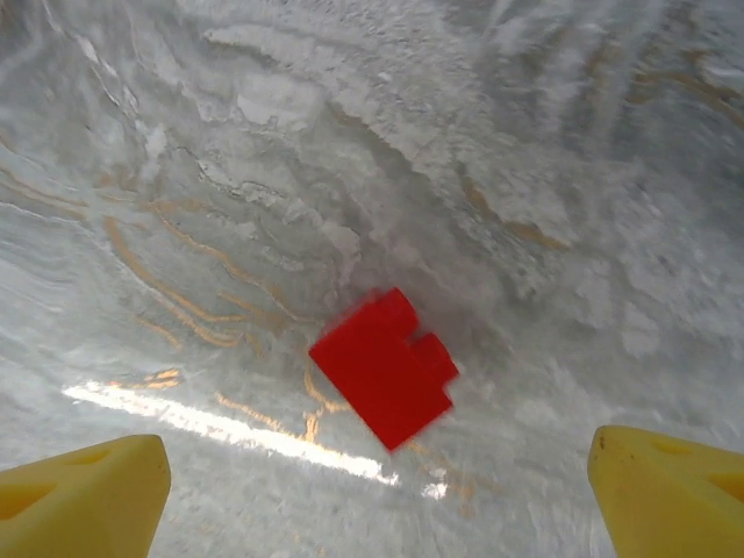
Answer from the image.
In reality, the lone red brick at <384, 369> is 3.2 cm wide.
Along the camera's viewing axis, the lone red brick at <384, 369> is 10.6 cm out.
